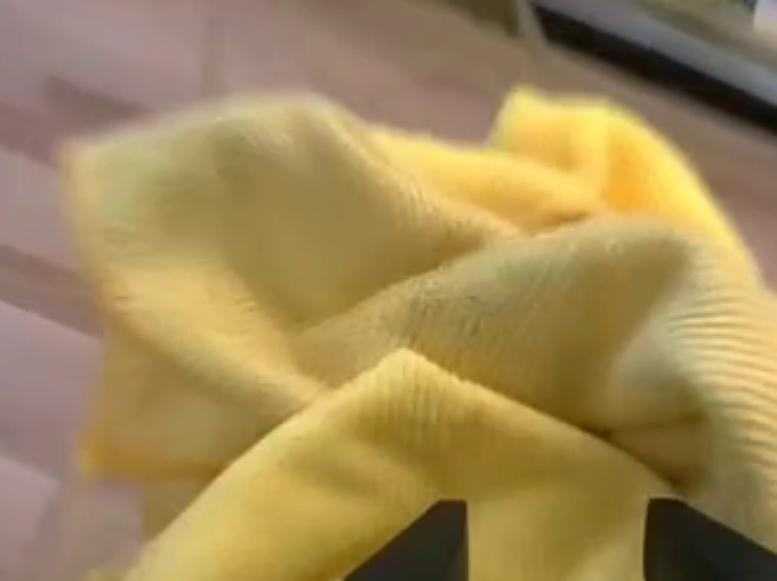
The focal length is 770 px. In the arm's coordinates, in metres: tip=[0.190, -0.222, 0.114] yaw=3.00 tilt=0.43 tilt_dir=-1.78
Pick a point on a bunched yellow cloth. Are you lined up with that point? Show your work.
Bunched yellow cloth: pixel (505, 379)
Spot straight below the gripper: (543, 510)
Offset right in the picture ≈ -0.008 m
Offset up in the picture ≈ 0.025 m
Picture right, in the arm's axes = (cos(yaw), sin(yaw)) = (cos(3.00), sin(3.00)) = (-0.990, 0.141)
Picture up, in the arm's axes = (-sin(yaw), cos(yaw)) = (-0.141, -0.990)
Move = offset right · picture right + offset up · picture up = -0.008 · (-0.990, 0.141) + 0.025 · (-0.141, -0.990) = (0.004, -0.026) m
Target = tip + move = (0.190, -0.222) + (0.004, -0.026) = (0.194, -0.248) m
Length of the move = √(0.004² + (-0.026)²) = 0.026 m
Lined up (within 0.02 m)? 0.026 ≥ 0.02, so no
